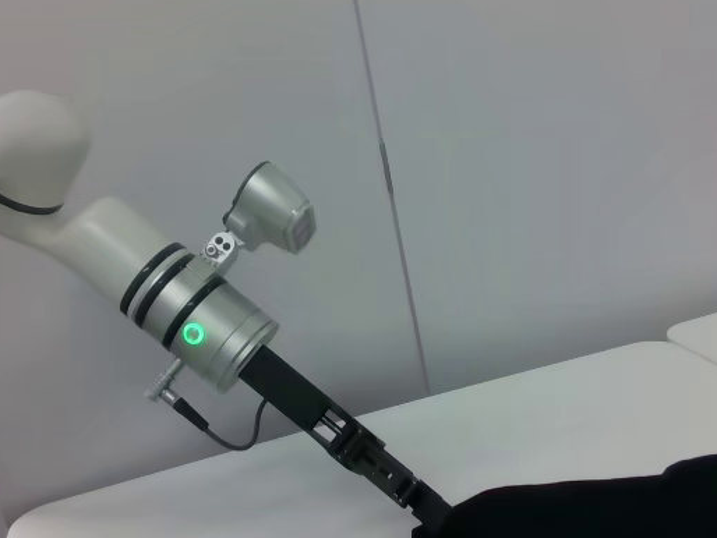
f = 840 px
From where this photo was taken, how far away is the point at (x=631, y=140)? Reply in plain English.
The distance from the camera to the point at (x=631, y=140) is 801 mm.
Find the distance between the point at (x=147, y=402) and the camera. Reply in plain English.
In camera coordinates, the point at (x=147, y=402) has a depth of 765 mm.
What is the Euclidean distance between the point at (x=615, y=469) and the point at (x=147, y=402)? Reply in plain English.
Measured in 3D, the distance from the point at (x=615, y=469) to the point at (x=147, y=402) is 412 mm.
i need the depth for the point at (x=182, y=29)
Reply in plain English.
The distance from the camera to the point at (x=182, y=29) is 703 mm.
